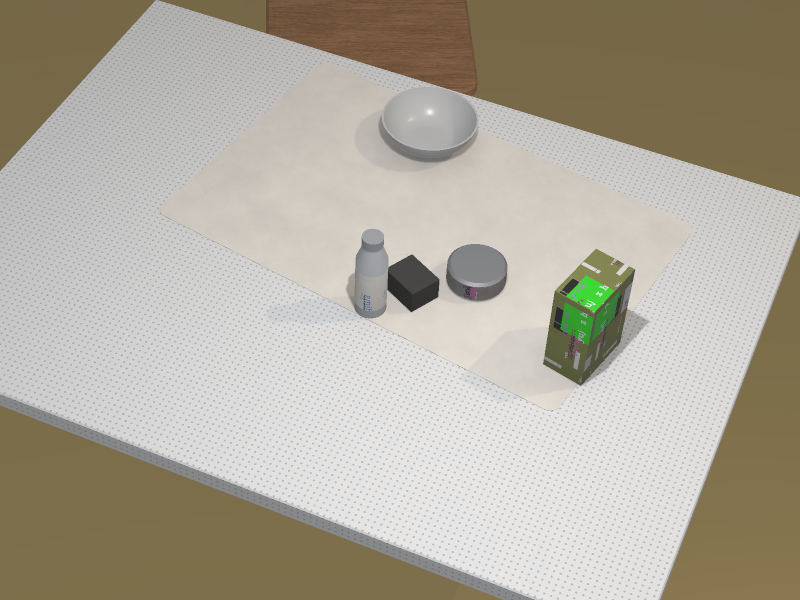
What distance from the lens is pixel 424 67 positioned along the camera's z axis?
339.7 cm

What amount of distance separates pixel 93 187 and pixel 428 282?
1.762 ft

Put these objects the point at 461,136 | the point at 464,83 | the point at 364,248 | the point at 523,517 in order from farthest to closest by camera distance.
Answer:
1. the point at 464,83
2. the point at 461,136
3. the point at 364,248
4. the point at 523,517

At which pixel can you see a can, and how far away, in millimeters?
(476, 272), 2263 millimeters

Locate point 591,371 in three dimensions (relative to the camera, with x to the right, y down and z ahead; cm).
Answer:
(25.8, 9.6, 218.3)

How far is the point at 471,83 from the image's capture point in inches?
132.57

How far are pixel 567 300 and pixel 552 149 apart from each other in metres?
0.47

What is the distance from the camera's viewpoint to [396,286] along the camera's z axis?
2.25 meters

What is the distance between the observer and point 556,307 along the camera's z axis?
6.922 ft

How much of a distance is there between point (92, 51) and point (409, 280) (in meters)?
2.12

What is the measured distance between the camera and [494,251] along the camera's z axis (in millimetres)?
2293

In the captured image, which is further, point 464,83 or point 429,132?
point 464,83

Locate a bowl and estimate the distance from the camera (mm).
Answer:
(430, 121), 2524 mm

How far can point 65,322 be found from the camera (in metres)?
2.22

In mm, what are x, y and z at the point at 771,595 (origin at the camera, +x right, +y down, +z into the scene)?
(706, 562, 3083)

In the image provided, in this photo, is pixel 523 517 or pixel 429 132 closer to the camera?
pixel 523 517

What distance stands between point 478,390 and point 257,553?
1075mm

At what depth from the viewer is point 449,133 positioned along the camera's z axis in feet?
8.23

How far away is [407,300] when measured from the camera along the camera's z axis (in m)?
2.25
